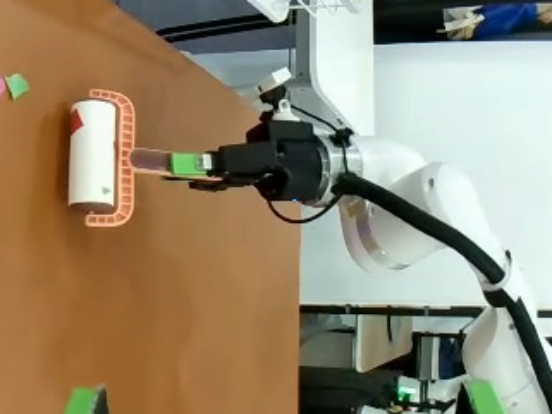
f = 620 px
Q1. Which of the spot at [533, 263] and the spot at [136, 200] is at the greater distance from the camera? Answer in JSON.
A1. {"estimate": "spot at [533, 263]"}

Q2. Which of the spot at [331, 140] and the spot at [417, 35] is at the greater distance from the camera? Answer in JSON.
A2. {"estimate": "spot at [417, 35]"}

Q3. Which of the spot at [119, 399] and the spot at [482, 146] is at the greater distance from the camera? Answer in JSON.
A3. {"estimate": "spot at [482, 146]"}

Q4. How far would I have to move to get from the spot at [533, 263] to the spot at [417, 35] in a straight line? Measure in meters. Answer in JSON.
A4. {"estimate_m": 1.27}

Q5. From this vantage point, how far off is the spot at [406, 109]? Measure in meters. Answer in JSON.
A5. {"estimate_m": 1.84}

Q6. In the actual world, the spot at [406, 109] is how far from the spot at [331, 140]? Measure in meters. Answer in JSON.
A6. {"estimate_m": 1.20}

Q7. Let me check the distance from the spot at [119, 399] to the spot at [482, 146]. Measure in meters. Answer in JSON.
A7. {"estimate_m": 1.44}

